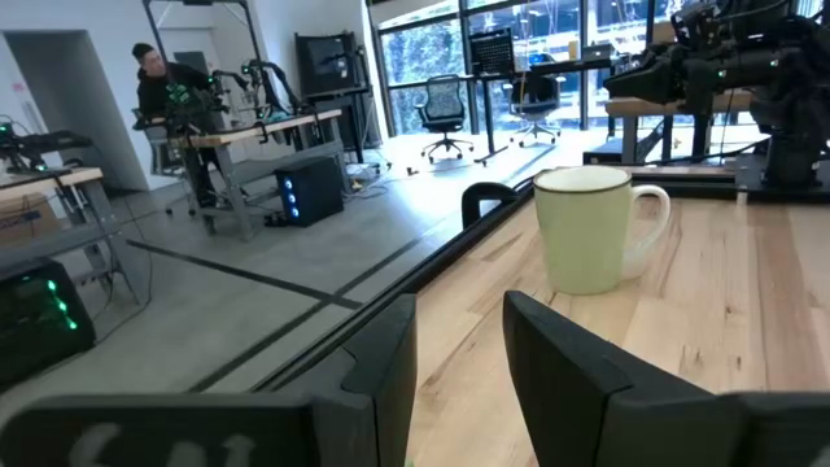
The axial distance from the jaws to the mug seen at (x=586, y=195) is 28.4 cm.
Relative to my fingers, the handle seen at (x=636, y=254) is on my right.
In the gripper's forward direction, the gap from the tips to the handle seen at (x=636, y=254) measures 35.5 cm.
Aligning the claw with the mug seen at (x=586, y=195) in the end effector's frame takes 14.5 cm right and 4.0 cm down.
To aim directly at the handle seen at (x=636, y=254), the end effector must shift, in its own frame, down.
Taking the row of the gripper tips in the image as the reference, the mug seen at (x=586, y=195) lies above it.
